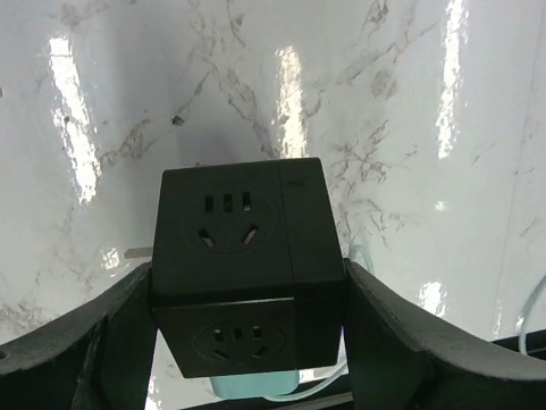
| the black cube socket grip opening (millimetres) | 56 |
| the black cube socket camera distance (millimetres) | 128 |
